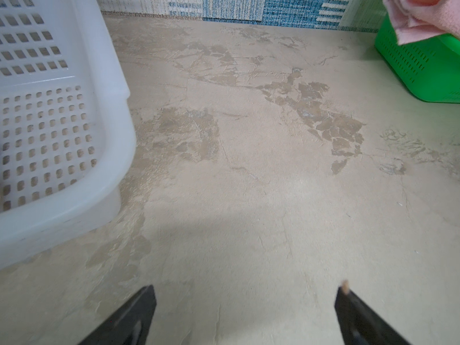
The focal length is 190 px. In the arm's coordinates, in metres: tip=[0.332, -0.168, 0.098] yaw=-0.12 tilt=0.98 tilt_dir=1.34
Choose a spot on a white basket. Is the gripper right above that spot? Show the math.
White basket: at (56, 120)
Going straight down, the gripper lands at: (228, 279)
Gap right in the image ≈ -0.193 m
Gap up in the image ≈ 0.145 m
Image right, in the arm's axes = (cos(yaw), sin(yaw)) = (cos(-0.12), sin(-0.12)) = (0.993, -0.120)
Image up, in the arm's axes = (-sin(yaw), cos(yaw)) = (0.120, 0.993)
Move = gap right × image right + gap up × image up = -0.193 × (0.993, -0.120) + 0.145 × (0.120, 0.993) = (-0.174, 0.167) m
New position = tip + move = (0.332, -0.168) + (-0.174, 0.167) = (0.158, -0.001) m
Length of the move = √((-0.174)² + 0.167²) = 0.241 m
Lined up (within 0.02 m)? 0.241 ≥ 0.02, so no
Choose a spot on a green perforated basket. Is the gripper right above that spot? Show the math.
Green perforated basket: at (447, 73)
Going straight down, the gripper lands at: (228, 279)
Gap right in the image ≈ 0.340 m
Gap up in the image ≈ 0.266 m
Image right, in the arm's axes = (cos(yaw), sin(yaw)) = (cos(-0.12), sin(-0.12)) = (0.993, -0.120)
Image up, in the arm's axes = (-sin(yaw), cos(yaw)) = (0.120, 0.993)
Move = gap right × image right + gap up × image up = 0.340 × (0.993, -0.120) + 0.266 × (0.120, 0.993) = (0.370, 0.223) m
New position = tip + move = (0.332, -0.168) + (0.370, 0.223) = (0.702, 0.055) m
Length of the move = √(0.370² + 0.223²) = 0.432 m
Lined up (within 0.02 m)? 0.432 ≥ 0.02, so no
